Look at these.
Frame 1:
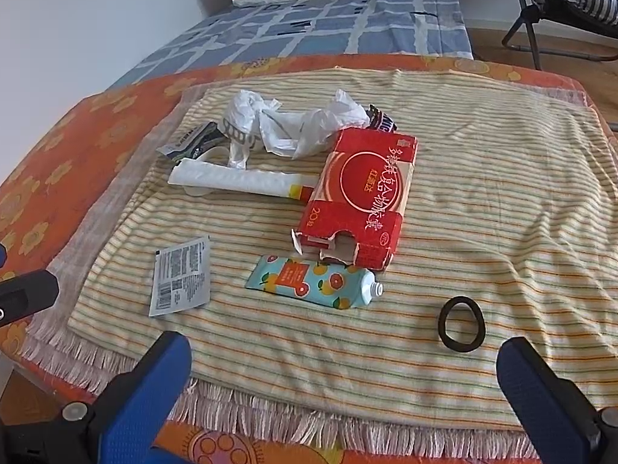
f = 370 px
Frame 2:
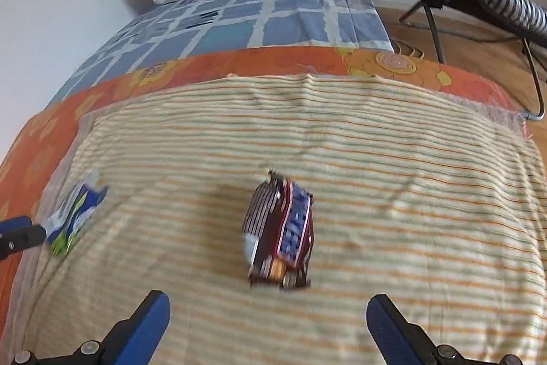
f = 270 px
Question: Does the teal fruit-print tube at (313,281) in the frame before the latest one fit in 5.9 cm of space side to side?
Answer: Yep

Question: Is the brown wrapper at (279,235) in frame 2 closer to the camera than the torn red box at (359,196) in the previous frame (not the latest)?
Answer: Yep

